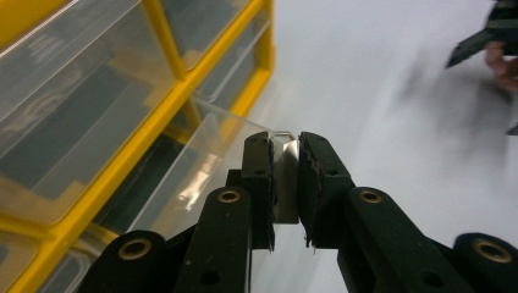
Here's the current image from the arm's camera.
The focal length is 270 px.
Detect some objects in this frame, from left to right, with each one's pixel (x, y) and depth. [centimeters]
- clear plastic drawer: [72, 267], 14.8 cm
- clear plastic drawer: [76, 86], 12.1 cm
- yellow drawer organizer: [87, 87], 12.6 cm
- clear plastic drawer: [176, 203], 21.0 cm
- clear plastic drawer: [194, 25], 17.8 cm
- clear plastic drawer: [236, 68], 26.4 cm

